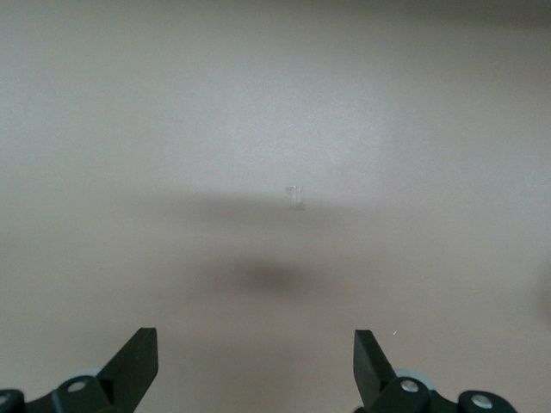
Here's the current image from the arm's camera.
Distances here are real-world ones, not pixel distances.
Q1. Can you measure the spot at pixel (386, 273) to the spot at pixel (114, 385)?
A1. They're about 35 cm apart.

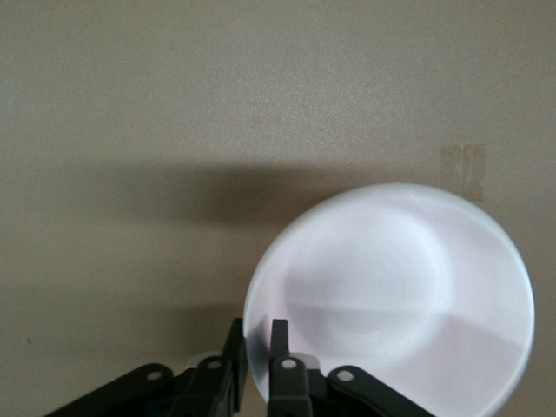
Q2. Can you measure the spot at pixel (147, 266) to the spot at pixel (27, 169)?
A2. They're about 8 cm apart.

